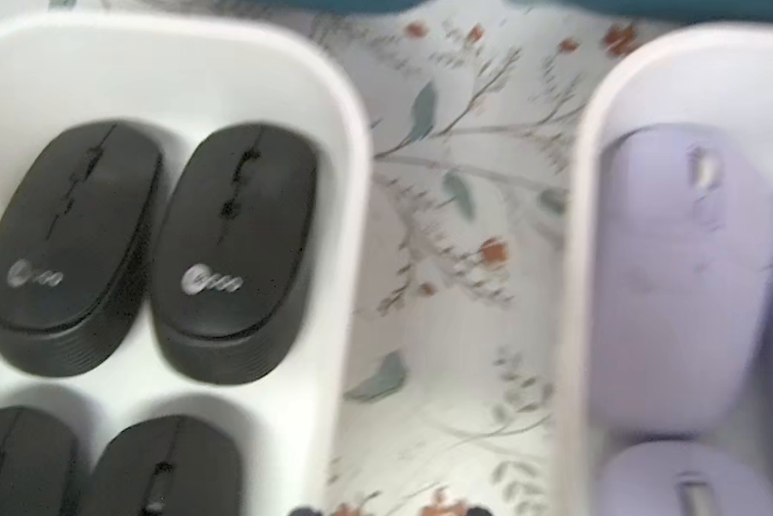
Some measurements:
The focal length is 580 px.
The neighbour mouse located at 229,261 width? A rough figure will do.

6 centimeters

